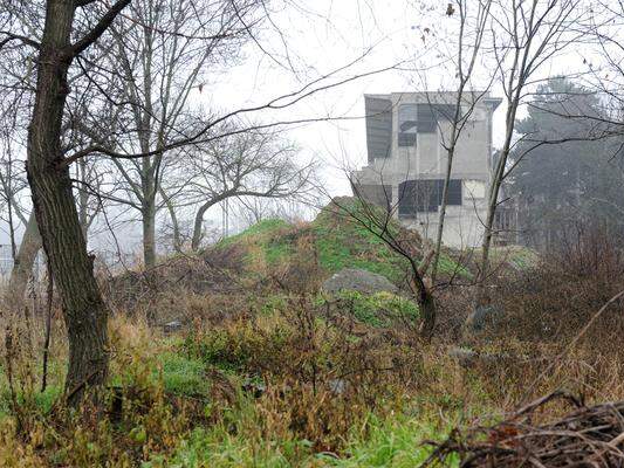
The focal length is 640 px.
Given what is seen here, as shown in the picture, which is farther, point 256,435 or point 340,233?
point 340,233

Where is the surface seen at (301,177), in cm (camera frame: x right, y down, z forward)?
(-37, -197, 2209)

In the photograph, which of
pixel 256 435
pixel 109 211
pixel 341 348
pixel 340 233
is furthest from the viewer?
pixel 109 211

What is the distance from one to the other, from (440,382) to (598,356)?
1572 millimetres

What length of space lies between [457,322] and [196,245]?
11.8 m

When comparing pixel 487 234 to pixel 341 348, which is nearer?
pixel 341 348

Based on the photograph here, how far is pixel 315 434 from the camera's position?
4.17 m

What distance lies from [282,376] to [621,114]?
923 centimetres

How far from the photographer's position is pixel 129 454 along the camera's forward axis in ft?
13.8

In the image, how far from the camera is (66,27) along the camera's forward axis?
4.90 metres

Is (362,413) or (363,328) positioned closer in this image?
(362,413)

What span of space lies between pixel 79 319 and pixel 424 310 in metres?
5.68

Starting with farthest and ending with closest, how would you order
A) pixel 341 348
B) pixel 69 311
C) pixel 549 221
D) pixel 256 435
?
pixel 549 221 → pixel 341 348 → pixel 69 311 → pixel 256 435

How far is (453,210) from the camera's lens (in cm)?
3110

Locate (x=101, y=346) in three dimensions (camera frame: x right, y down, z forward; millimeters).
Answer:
(-1629, 873, 4916)

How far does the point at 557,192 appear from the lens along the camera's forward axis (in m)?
40.9

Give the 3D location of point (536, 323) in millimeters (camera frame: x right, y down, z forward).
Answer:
(3613, 1440, 10215)

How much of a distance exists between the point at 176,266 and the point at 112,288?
4908mm

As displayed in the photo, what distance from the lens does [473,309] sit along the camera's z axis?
10443 millimetres

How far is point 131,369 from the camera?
5.18 metres

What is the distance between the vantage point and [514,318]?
35.2 feet

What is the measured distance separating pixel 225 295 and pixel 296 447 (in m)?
8.99

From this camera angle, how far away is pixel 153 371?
18.4 ft
